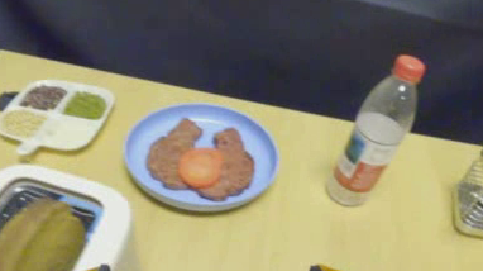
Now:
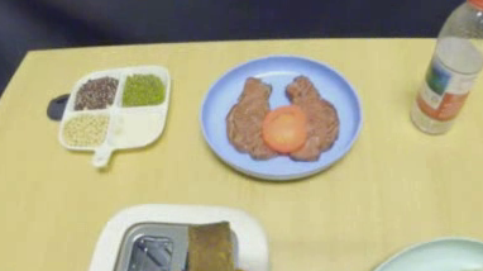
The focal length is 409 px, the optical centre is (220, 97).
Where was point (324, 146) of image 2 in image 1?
[233, 190]
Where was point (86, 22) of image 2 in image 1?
[59, 38]
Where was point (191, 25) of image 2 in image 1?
[150, 66]
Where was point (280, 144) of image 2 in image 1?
[191, 179]
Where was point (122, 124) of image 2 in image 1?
[55, 127]
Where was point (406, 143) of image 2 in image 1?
[314, 206]
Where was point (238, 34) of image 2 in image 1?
[189, 84]
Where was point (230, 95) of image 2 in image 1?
[161, 128]
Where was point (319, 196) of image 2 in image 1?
[214, 233]
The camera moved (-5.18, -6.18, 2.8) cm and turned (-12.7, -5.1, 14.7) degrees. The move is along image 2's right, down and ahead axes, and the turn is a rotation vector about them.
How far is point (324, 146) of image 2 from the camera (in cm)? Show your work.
Same point in image 1: (233, 190)
Lens distortion: too large to triangulate
Estimated depth ≈ 47.9 cm
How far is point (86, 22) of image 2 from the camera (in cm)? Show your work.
Same point in image 1: (59, 38)
Lens distortion: too large to triangulate
Estimated depth ≈ 75.4 cm
